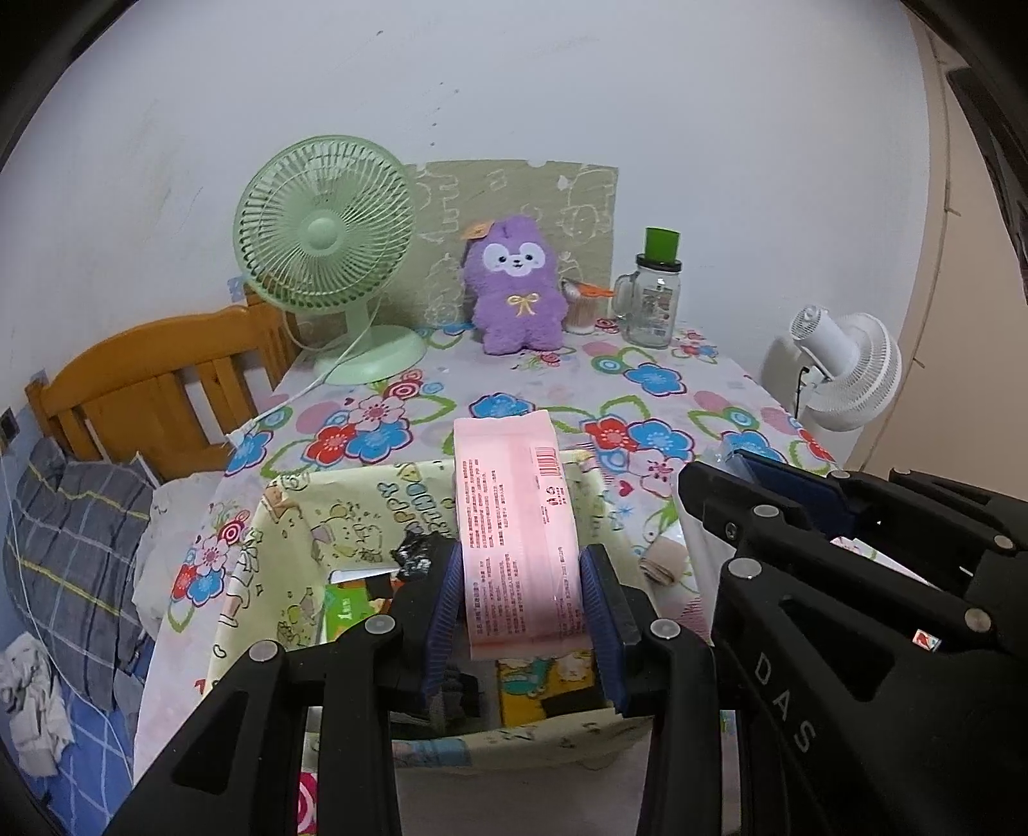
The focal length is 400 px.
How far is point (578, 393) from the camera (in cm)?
48.1
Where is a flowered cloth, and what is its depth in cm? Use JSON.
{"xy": [651, 410], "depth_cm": 45.4}
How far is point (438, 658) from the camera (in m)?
0.077
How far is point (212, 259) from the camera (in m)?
0.483
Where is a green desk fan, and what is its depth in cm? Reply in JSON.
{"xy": [326, 216], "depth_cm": 33.2}
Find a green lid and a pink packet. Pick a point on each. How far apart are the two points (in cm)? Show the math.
Green lid: at (662, 242), depth ≈ 50.4 cm
Pink packet: at (515, 521), depth ≈ 13.2 cm
Difference in the image plane ≈ 39.7 cm
Depth difference = 50.4 - 13.2 = 37.2 cm
Straight-line distance = sqrt(difference in the image plane^2 + depth difference^2) = sqrt(39.7^2 + 37.2^2) = 54.4 cm
